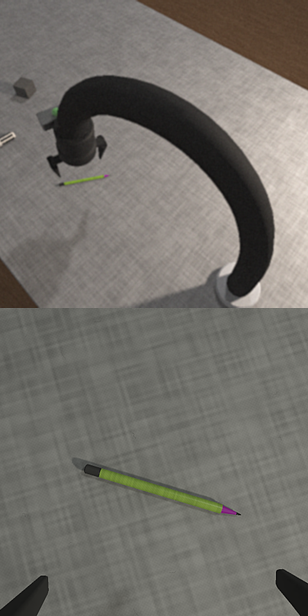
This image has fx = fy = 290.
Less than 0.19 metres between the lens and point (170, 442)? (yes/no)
No.

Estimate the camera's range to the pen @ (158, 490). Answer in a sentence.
I'd say 0.229 metres.

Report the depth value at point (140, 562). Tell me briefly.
0.230 metres or so.

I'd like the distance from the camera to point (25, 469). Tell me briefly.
Roughly 0.234 metres.

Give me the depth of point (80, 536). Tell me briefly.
About 0.230 metres.

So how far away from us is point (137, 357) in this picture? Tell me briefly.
Approximately 0.247 metres.

